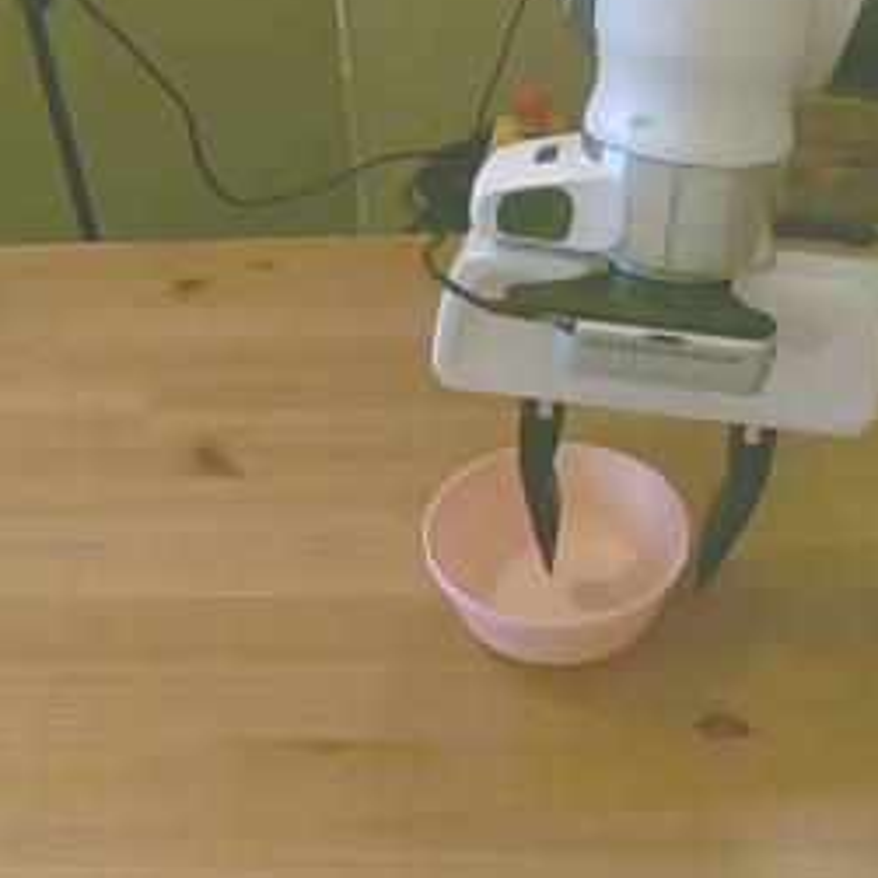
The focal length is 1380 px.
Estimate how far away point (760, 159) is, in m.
0.555
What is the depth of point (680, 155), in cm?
53.8
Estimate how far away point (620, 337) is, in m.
0.601
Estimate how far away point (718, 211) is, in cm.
54.8
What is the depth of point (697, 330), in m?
0.597
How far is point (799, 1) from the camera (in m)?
0.525
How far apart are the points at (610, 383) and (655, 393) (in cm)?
2.1
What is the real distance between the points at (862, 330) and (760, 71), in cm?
12.6
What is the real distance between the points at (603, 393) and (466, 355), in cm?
6.3
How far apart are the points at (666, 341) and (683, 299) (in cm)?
2.9
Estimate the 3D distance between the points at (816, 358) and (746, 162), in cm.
9.8
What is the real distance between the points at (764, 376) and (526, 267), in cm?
11.4
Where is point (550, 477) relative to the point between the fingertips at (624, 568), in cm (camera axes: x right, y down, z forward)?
-3.7, -4.7, -2.9
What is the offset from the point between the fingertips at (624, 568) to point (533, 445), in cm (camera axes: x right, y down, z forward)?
-4.5, -6.2, -3.4
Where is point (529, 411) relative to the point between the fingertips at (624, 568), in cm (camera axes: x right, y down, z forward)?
-4.7, -7.9, -4.2
